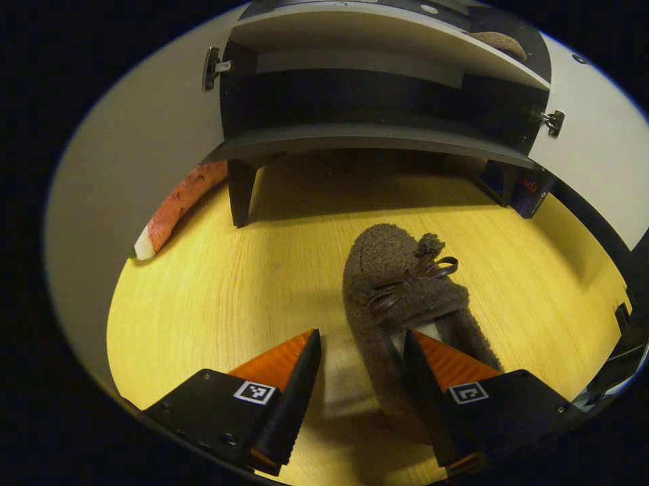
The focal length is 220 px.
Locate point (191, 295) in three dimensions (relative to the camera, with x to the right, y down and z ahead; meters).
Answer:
(-0.148, 0.063, 0.197)

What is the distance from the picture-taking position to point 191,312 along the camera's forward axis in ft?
0.600

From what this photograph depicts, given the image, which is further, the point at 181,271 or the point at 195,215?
the point at 195,215

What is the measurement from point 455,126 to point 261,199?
0.381 metres

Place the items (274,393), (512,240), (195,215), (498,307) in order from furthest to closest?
(195,215) > (512,240) > (498,307) > (274,393)

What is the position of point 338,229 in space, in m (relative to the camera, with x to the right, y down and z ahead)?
(0.016, -0.018, 0.257)

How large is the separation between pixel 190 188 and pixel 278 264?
0.658 ft

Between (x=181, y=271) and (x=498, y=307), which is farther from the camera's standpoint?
(x=181, y=271)

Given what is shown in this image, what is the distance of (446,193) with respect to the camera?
0.317 m

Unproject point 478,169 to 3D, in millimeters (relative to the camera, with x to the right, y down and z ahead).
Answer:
(368, -212, 403)

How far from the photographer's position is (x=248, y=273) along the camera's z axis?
0.714ft

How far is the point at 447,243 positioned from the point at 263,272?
21.6 cm

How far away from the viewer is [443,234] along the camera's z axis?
24.4 centimetres

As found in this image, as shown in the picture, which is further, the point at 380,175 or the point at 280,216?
the point at 380,175

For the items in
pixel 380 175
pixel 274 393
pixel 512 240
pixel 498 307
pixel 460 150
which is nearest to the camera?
pixel 274 393

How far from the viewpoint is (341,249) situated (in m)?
0.234

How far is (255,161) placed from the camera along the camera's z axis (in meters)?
0.220

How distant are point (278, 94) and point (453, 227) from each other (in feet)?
1.446

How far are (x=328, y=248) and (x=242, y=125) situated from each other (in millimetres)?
220

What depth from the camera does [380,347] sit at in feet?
0.415

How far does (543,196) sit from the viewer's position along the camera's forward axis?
22.3 centimetres

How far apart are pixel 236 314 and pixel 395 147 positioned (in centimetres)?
24.1

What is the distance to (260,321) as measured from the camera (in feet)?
0.582
